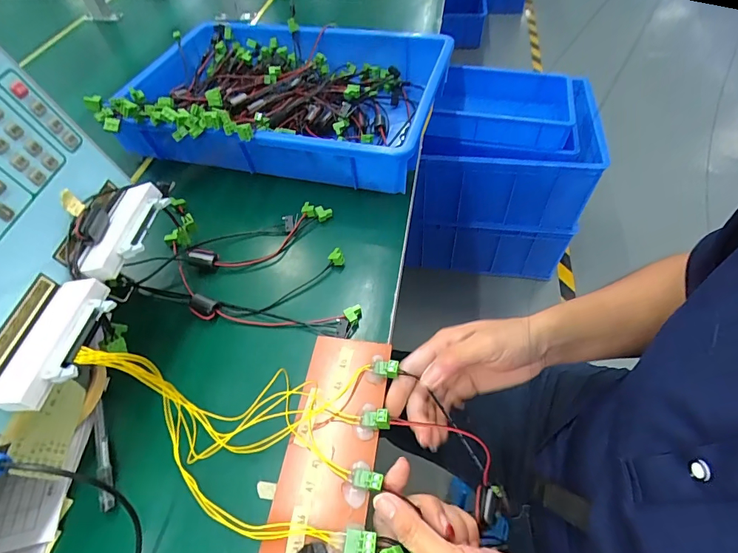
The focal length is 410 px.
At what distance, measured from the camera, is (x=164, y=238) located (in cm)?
48.7

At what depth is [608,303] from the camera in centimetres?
39.9

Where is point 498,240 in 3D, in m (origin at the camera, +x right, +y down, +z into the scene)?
(0.380, -0.105, 1.213)

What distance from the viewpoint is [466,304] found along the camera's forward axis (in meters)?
1.36

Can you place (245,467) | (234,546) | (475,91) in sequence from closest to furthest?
1. (234,546)
2. (245,467)
3. (475,91)

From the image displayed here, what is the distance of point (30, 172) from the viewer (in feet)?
1.02

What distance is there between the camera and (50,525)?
1.043 feet

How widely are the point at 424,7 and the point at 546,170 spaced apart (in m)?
0.49

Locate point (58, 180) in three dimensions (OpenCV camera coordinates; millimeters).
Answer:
(-246, -76, 328)

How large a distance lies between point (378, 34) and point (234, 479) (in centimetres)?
57.5

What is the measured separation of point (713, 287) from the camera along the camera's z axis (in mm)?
299

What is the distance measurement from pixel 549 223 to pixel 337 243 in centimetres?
86.4

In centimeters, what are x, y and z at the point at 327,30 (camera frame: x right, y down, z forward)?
(-6.3, -36.9, 62.3)

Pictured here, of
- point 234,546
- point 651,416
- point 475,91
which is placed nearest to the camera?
point 651,416

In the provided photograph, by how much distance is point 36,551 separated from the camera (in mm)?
309

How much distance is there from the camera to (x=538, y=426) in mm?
479

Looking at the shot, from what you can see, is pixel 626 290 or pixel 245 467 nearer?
pixel 245 467

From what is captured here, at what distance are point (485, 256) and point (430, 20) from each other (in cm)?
67.4

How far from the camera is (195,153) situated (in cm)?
54.0

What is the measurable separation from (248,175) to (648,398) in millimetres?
500

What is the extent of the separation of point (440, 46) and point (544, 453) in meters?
0.56

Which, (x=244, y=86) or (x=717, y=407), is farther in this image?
(x=244, y=86)

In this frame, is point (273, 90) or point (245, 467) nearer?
point (245, 467)
